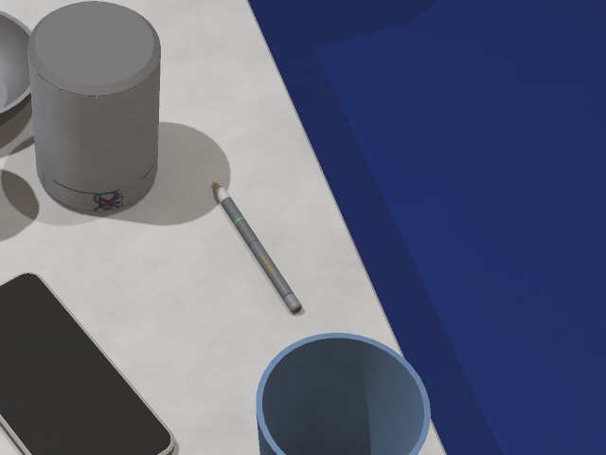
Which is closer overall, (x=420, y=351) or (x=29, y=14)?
(x=29, y=14)

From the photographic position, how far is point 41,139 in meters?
0.839

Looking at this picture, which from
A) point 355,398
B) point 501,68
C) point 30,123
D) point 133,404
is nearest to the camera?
point 355,398

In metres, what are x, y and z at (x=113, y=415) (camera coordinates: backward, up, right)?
(-0.779, -0.101, -0.102)

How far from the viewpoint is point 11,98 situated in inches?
35.98

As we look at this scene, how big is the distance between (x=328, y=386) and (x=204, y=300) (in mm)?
134

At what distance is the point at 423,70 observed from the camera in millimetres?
1870

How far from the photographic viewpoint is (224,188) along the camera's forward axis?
894 mm

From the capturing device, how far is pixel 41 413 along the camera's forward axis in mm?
775

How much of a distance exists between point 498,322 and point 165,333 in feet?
2.842

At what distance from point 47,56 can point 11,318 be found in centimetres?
14.8

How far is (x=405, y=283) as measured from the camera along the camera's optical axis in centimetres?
165.6

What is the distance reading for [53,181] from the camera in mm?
858

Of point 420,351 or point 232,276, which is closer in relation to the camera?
point 232,276

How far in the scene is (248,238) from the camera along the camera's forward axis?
86.4 centimetres

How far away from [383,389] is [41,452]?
0.186m

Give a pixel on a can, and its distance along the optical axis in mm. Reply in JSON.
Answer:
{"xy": [95, 104], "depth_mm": 794}

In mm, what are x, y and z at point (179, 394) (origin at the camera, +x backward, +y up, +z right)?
(-800, -93, -68)
